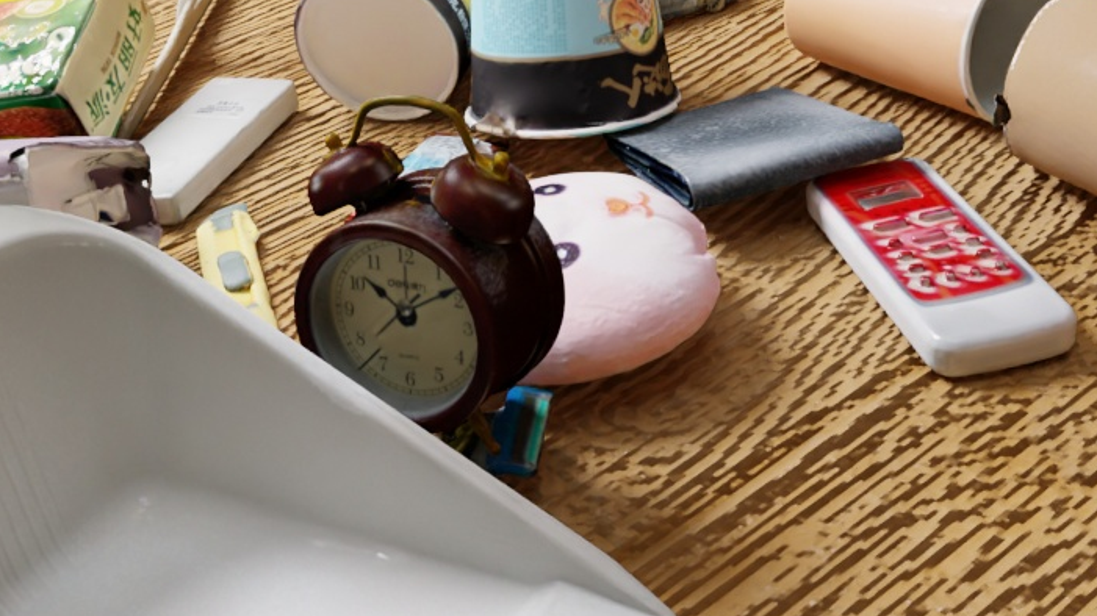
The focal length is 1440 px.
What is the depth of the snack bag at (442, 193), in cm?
67.4
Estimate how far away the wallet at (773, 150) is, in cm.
65.2
